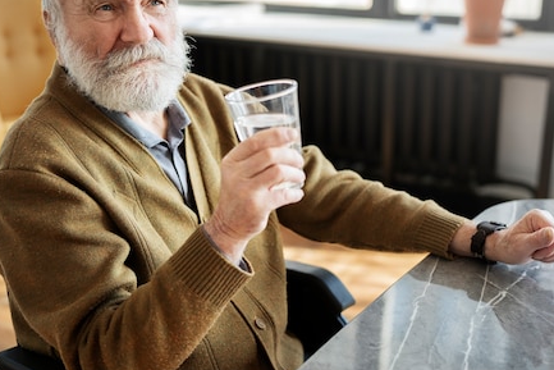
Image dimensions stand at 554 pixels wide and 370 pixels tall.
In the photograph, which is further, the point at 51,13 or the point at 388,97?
the point at 388,97

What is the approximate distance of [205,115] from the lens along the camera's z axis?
1488mm

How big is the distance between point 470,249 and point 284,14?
320 cm

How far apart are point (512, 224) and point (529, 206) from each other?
8.6 inches

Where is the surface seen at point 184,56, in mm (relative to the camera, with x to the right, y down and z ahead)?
(-176, -245, 1424)

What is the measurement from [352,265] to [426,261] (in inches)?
72.4

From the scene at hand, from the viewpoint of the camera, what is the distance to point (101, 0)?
129 centimetres

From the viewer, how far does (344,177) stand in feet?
4.94

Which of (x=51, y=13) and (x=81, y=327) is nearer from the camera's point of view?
(x=81, y=327)

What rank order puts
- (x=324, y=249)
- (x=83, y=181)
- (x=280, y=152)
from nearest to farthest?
1. (x=280, y=152)
2. (x=83, y=181)
3. (x=324, y=249)

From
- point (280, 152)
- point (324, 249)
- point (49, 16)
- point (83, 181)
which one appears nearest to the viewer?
point (280, 152)

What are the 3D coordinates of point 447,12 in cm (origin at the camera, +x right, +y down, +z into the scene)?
(87, -88, 377)

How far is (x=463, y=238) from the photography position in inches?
50.0

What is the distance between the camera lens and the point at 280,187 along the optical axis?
99 centimetres

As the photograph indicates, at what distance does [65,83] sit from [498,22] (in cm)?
237

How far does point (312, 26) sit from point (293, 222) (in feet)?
8.25

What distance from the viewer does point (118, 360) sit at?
3.33ft

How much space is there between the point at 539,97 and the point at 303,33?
1161 millimetres

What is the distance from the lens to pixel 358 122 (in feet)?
12.7

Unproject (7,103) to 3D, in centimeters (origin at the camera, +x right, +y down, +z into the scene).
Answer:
(-131, -40, 363)

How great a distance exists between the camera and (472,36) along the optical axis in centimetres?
322

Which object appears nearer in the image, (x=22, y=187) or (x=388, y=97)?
(x=22, y=187)

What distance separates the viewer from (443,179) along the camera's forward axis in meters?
3.70
